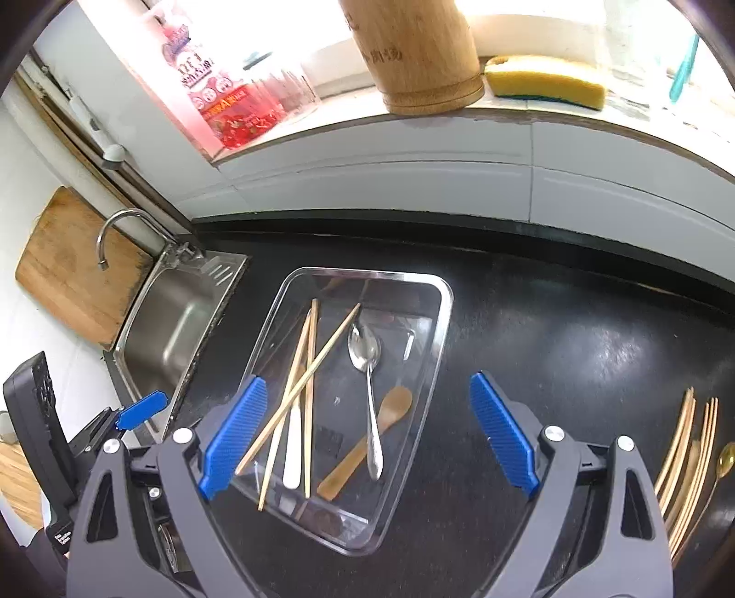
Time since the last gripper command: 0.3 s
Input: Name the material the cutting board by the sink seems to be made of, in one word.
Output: Wood
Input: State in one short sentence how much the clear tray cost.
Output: I can't tell the clear tray's price from the photo.
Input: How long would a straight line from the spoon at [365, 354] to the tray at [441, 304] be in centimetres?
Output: ~10.1 cm.
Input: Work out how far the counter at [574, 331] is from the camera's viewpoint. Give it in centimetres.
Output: ~22.7 cm.
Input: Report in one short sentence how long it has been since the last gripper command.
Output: It has been 0.3 s since the last gripper command.
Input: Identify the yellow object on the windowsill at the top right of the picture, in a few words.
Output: A yellow sponge
